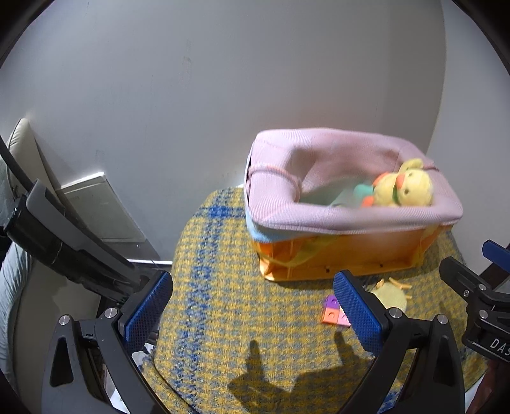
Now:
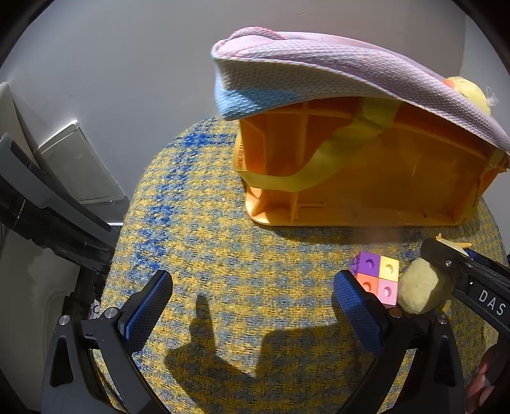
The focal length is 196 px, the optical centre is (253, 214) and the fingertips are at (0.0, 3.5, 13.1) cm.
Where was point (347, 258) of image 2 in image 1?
[322, 297]
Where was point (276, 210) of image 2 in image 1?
[278, 271]
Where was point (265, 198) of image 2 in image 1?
[272, 265]
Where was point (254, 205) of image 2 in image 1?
[265, 268]
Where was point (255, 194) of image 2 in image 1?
[265, 261]
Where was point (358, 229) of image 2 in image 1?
[329, 280]
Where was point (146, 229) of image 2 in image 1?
[193, 282]
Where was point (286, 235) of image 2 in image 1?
[284, 286]
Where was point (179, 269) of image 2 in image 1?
[220, 308]
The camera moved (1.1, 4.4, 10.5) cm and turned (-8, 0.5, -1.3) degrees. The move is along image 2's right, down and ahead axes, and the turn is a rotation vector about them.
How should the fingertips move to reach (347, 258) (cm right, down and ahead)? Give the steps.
Same point in image 1: (322, 297)
Lens distortion: noticeable, but triangulation still works here
Without the rotation = (322, 297) rotated by (8, -0.5, 1.3) degrees = (315, 268)
Shift in x = 315 - 347 = -32 px
Pixels from centre = 315 - 253 = 62 px
Depth = (focal length · move right - pixels from centre · move ahead) / shift = (196 · 1.1 - 62 · 10.5) / (-32) = (215.6 - 651) / (-32) = -435.4 / (-32) = 13.6 cm
Right of the camera ≈ 7.2 cm
Down from the camera ≈ 3.3 cm
From the fingertips = (right, down, depth) - fingertips = (7.2, 3.3, 13.6) - (0.0, 3.5, 13.1) = (7.2, -0.2, 0.5) cm
Would closing now pinch that exact spot? no
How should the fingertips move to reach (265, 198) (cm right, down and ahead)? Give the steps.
Same point in image 1: (272, 265)
Lens distortion: small
Without the rotation = (272, 265) rotated by (8, -0.5, 1.3) degrees = (269, 237)
Shift in y = 237 - 198 = 39 px
Pixels from centre = 237 - 214 = 23 px
Depth = (focal length · move down - pixels from centre · move ahead) / shift = (196 · 4.4 - 23 · 10.5) / 39 = (862.4 - 241.5) / 39 = 620.9 / 39 = 15.9 cm
Right of the camera = (x - centre x) · depth / focal length = (265 - 253) · 15.9 / 196 = 1.0 cm
Down from the camera = (y - centre y) · depth / focal length = (198 - 214) · 15.9 / 196 = -1.3 cm
From the fingertips = (right, down, depth) - fingertips = (1.0, -1.3, 15.9) - (0.0, 3.5, 13.1) = (1.0, -4.8, 2.8) cm
Would closing now pinch that exact spot? no
